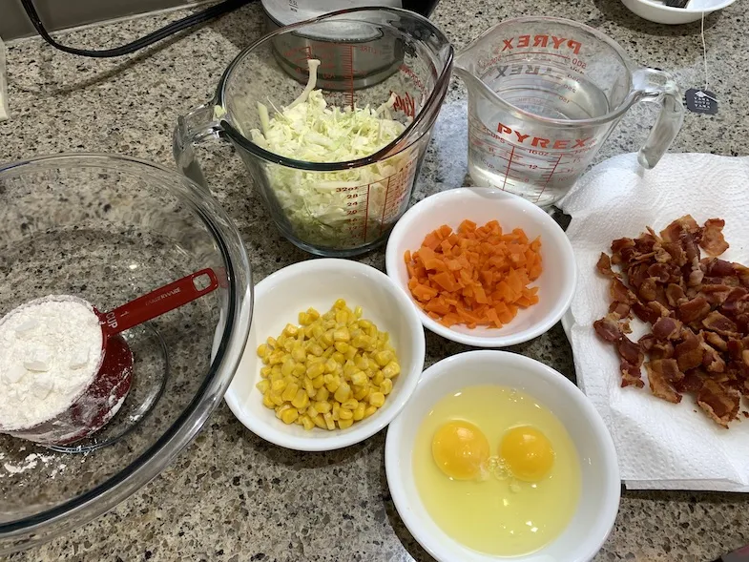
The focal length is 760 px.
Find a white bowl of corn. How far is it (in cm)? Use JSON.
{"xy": [326, 356], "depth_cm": 47.1}
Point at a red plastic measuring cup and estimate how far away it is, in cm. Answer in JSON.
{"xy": [116, 362], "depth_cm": 45.0}
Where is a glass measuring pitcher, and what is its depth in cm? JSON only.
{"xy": [303, 149], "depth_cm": 50.4}
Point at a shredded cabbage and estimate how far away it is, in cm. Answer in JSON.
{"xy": [334, 191], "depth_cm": 47.6}
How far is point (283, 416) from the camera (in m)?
0.45
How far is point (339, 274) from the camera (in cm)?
49.8
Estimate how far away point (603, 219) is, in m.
0.53
